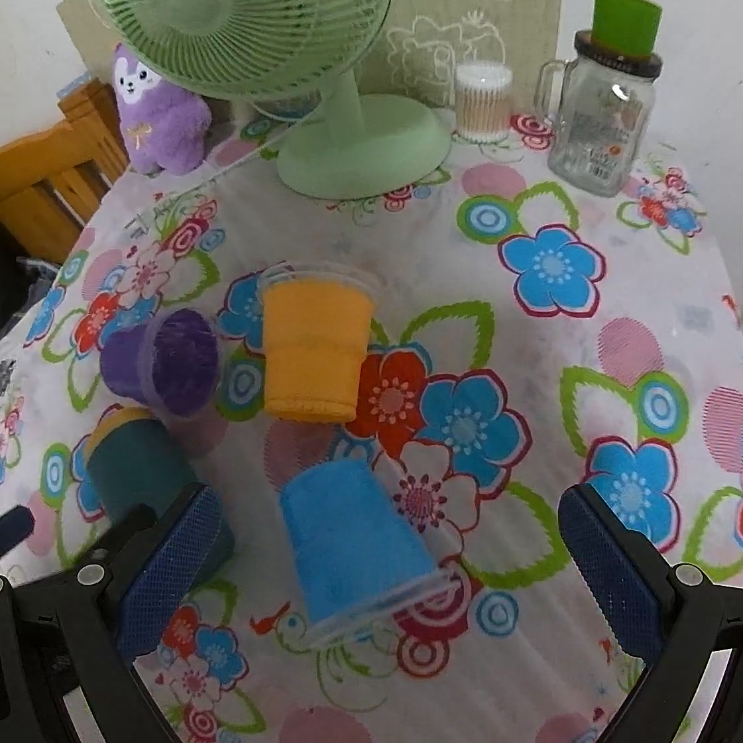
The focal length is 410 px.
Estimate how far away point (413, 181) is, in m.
0.338
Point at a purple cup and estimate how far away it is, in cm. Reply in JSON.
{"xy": [161, 364], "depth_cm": 22.4}
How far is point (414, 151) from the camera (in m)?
0.337
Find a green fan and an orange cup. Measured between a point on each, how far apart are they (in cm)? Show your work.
Green fan: pixel (286, 26), depth ≈ 16.5 cm
Orange cup: pixel (316, 307), depth ≈ 21.4 cm
Difference across the image ≈ 16.3 cm
Depth difference = 21.4 − 16.5 = 4.9 cm
Straight-line distance = √(difference across the image² + depth difference²) = √(16.3² + 4.9²) = 17.0 cm
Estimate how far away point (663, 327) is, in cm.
25.3
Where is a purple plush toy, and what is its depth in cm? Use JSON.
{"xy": [165, 122], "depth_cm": 34.2}
